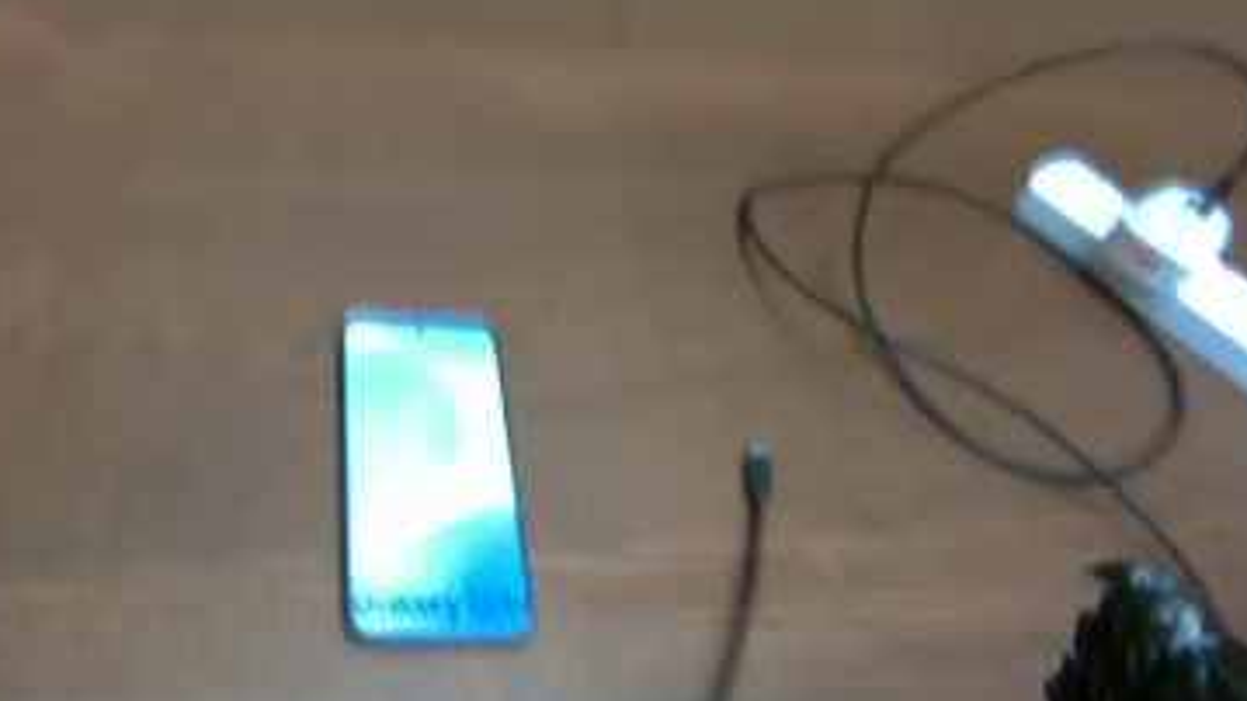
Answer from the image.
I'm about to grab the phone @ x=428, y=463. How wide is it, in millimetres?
Probably around 74 millimetres.
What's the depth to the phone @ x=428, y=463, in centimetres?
The camera is 48.7 centimetres from the phone @ x=428, y=463.
